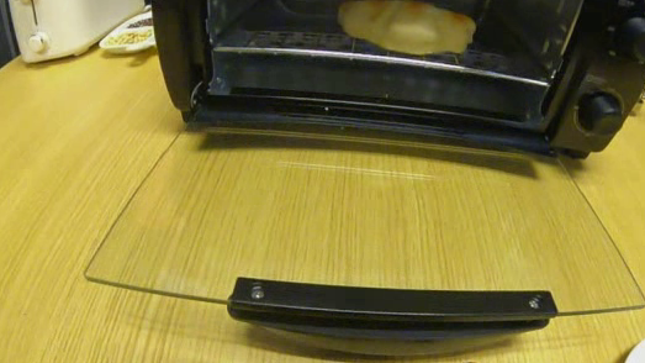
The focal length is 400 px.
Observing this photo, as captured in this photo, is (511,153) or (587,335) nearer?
(587,335)

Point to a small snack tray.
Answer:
(128, 36)

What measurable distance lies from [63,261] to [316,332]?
152 millimetres

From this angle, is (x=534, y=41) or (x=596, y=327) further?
(x=534, y=41)

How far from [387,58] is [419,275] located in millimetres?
146

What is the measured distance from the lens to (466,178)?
242 mm

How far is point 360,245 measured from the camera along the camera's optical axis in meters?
0.20

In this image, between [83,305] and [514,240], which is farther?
[514,240]

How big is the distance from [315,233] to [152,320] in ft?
0.32

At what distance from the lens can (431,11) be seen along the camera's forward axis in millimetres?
226

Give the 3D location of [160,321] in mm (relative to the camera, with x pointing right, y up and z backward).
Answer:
(-77, -71, -162)

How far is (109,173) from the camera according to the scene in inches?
9.42

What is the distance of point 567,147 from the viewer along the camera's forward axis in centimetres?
24.0

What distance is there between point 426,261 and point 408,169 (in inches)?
3.10

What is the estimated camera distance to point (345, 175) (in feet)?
0.79

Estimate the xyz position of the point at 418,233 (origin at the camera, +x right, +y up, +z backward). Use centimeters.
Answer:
(5.1, -3.2, -20.5)

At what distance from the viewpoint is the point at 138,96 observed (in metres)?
0.32

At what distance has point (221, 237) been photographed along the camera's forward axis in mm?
202

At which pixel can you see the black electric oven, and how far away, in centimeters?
[607,21], 17.5 centimeters
